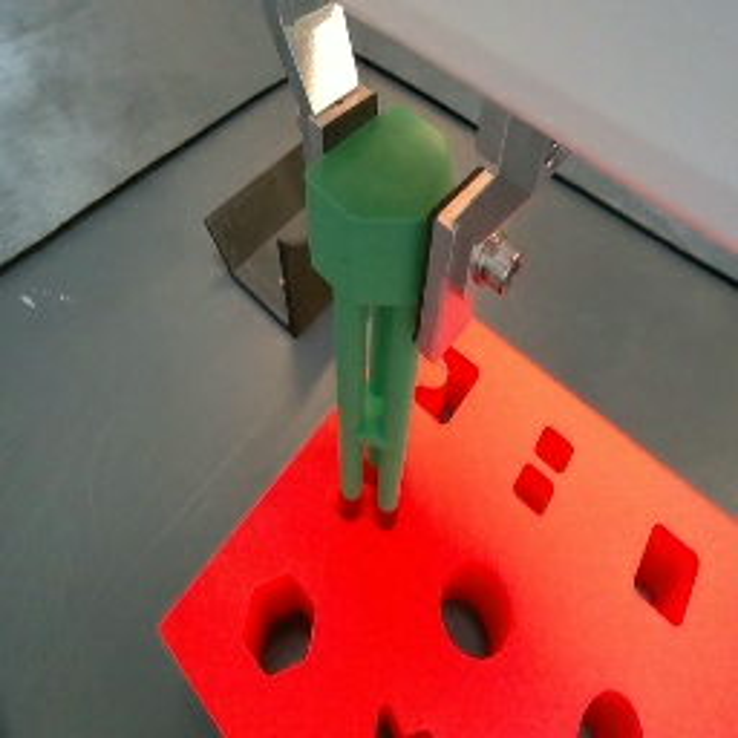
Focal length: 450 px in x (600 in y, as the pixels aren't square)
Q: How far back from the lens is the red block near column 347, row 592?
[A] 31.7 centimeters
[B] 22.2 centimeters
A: B
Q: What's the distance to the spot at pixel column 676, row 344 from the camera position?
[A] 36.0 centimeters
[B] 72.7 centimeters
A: A
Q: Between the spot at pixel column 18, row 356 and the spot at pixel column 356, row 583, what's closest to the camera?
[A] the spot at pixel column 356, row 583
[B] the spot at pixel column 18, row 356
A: A
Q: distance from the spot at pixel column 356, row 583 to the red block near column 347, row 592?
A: 0.5 centimeters
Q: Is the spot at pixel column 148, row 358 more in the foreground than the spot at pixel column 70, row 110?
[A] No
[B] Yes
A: B
